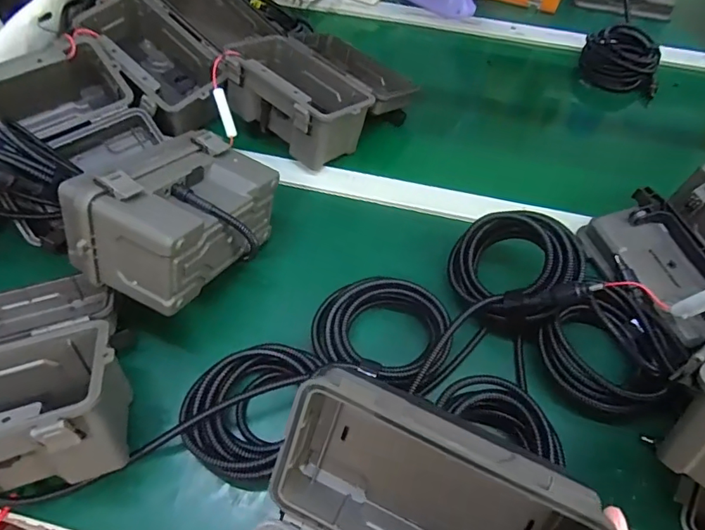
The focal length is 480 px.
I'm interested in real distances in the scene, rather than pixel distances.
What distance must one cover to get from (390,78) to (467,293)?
37.2 centimetres

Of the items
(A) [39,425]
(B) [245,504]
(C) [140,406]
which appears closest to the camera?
(A) [39,425]

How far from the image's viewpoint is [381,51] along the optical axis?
97.0cm

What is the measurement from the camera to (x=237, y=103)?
624mm

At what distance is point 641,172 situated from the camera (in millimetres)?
998

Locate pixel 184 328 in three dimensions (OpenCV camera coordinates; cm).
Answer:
(-16.6, 6.3, 48.1)

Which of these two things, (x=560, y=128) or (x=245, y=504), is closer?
(x=245, y=504)

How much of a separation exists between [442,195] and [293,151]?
0.634 ft

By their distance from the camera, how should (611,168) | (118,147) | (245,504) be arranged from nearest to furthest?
(245,504) < (118,147) < (611,168)

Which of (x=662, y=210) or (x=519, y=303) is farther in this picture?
(x=662, y=210)

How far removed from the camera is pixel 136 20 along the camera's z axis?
2.198 ft

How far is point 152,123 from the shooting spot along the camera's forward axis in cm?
57.6

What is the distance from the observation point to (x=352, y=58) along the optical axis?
0.708 metres

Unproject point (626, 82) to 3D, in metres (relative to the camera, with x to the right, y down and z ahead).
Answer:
(0.422, -0.282, 0.745)

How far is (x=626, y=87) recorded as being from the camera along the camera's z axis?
75.0cm

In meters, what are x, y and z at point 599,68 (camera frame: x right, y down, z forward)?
(0.380, -0.302, 0.743)

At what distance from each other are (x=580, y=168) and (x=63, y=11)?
0.967m

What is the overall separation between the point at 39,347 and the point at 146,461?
12.6cm

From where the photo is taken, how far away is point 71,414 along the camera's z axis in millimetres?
320

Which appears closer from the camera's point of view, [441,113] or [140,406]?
[140,406]

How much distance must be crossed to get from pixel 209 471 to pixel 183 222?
0.205m

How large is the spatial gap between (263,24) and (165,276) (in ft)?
1.457

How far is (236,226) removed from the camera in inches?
17.42
